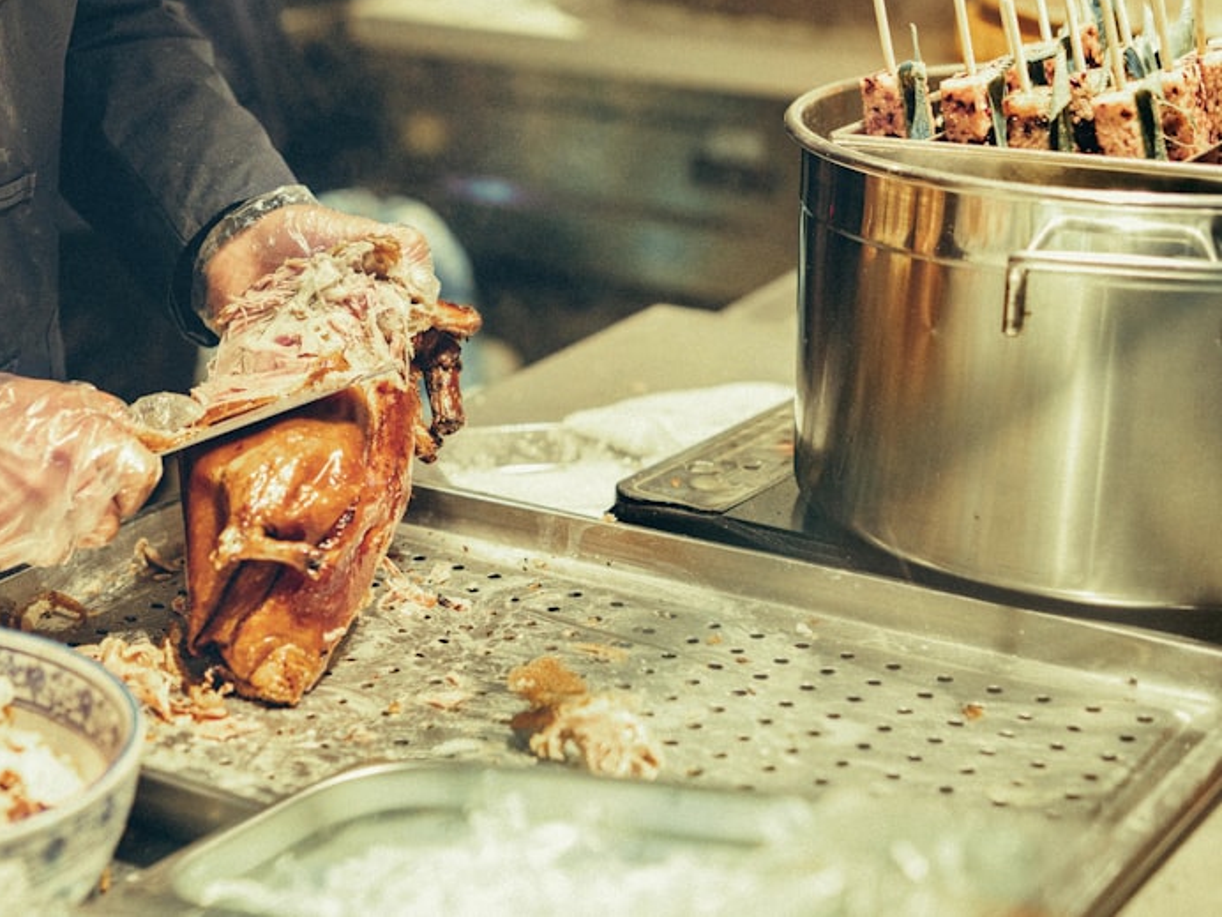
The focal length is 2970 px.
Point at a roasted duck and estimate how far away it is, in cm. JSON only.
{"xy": [311, 462], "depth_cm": 138.8}
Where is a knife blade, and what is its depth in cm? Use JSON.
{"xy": [154, 431], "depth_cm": 138.9}
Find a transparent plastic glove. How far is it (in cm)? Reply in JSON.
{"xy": [34, 472], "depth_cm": 136.7}
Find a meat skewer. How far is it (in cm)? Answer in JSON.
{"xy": [1081, 78], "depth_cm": 155.7}
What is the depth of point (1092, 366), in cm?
135.8
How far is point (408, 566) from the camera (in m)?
1.50
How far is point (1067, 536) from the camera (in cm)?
138.8
